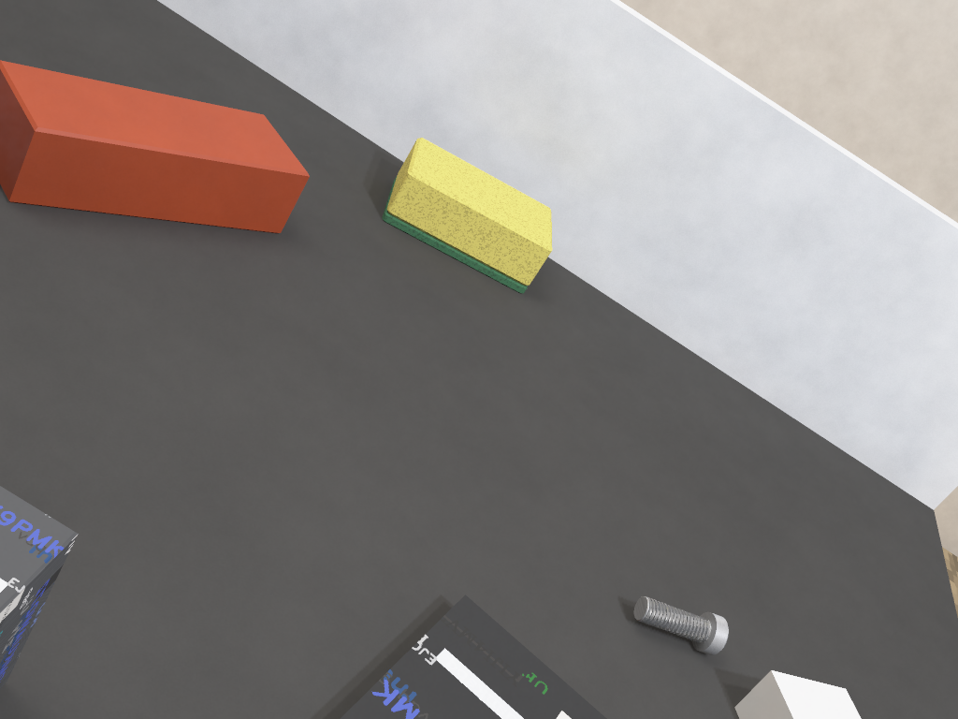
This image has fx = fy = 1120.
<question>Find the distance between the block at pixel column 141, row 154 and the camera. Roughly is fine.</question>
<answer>It's roughly 541 mm from the lens.</answer>
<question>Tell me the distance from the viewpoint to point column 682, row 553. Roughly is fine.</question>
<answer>Maybe 585 mm.</answer>
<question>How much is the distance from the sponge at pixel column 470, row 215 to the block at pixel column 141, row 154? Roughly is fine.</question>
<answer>229 mm or so.</answer>
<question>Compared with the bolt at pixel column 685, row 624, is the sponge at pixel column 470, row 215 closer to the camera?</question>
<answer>no</answer>
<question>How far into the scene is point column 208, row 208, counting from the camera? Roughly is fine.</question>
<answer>Point column 208, row 208 sits about 587 mm away.</answer>
